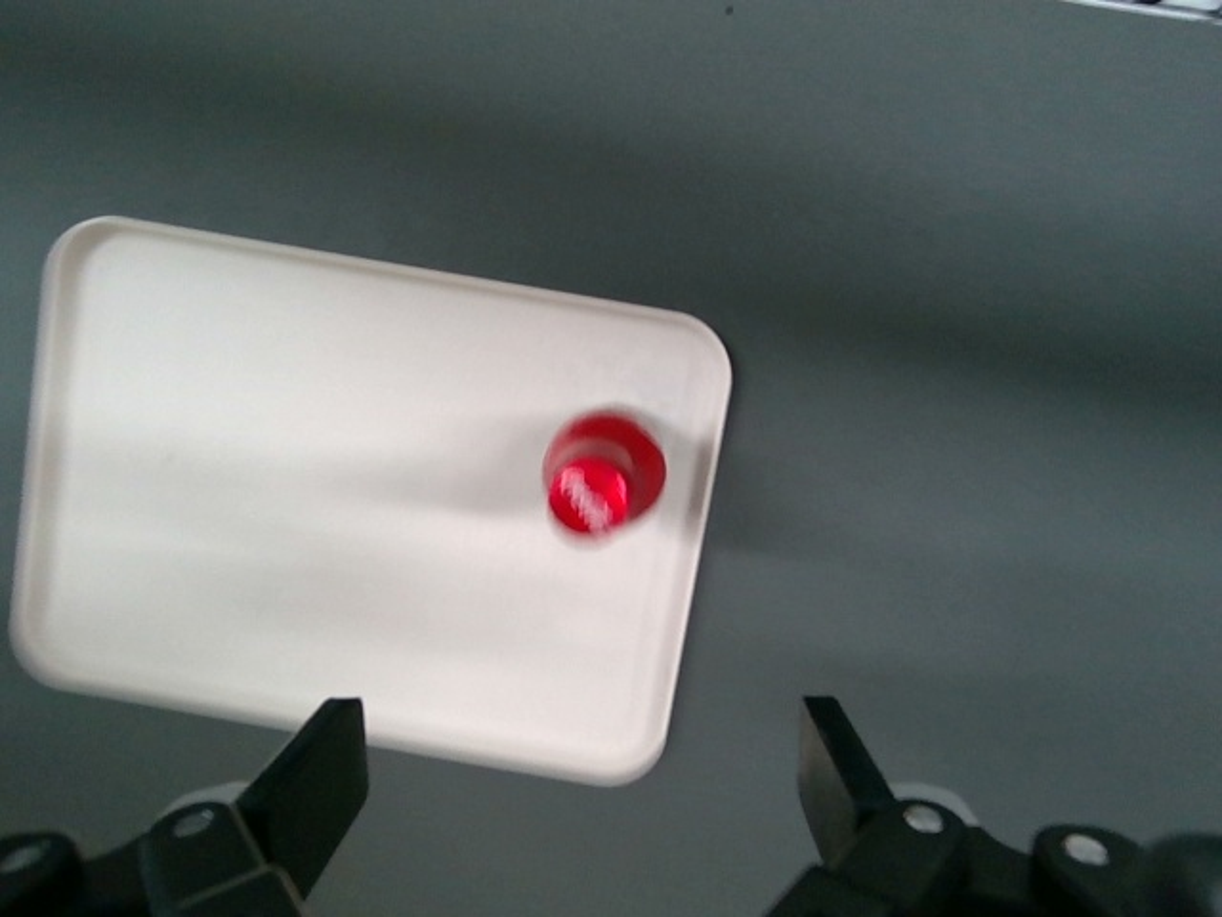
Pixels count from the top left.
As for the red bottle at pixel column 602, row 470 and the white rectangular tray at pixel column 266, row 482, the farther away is the white rectangular tray.
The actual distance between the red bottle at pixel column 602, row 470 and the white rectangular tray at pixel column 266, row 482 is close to 232 mm.
